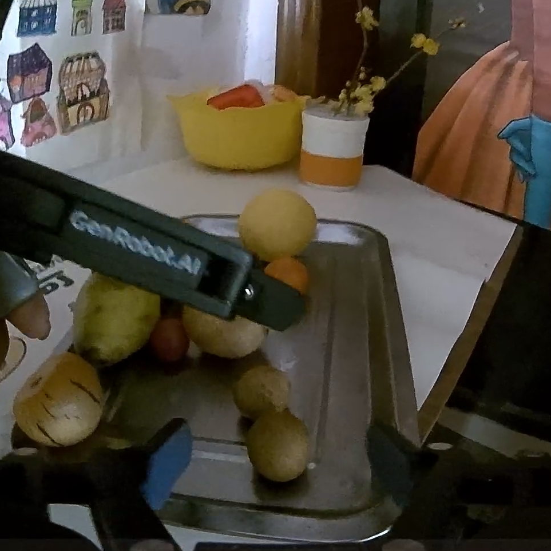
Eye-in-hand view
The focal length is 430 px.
Ranking the objects by how close they appear to the image's bottom edge, closest first, does the white-and-orange cup rank above the brown fruit located at (278, 437)?
=> no
Would it be wrong to call the white-and-orange cup the smaller one compared with the brown fruit located at (278, 437)?
=> yes
Would you advise leaving a bigger empty area for the white-and-orange cup than for the brown fruit located at (278, 437) on a desk?
=> yes
Which wording, farther from or closer to, turns 'the white-and-orange cup is ___ the lens than the brown fruit located at (278, 437)' into a correct statement?
=> farther from
